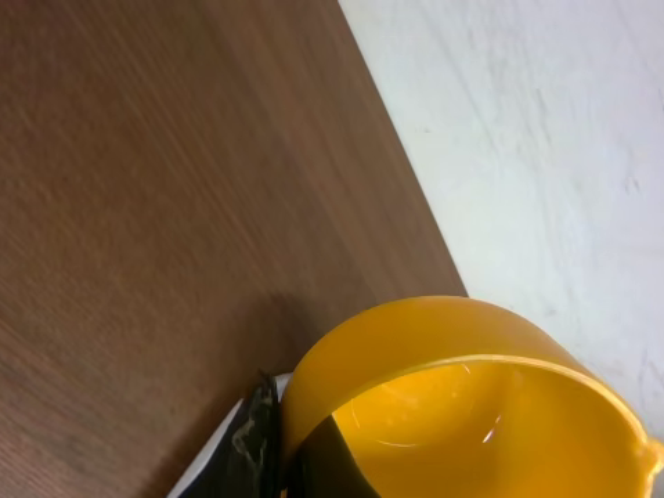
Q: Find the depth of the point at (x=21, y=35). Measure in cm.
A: 23.4
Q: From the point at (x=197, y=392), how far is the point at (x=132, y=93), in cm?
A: 20.9
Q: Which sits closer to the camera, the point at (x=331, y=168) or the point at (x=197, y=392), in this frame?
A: point at (x=197, y=392)
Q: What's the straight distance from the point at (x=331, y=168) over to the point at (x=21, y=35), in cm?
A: 25.7
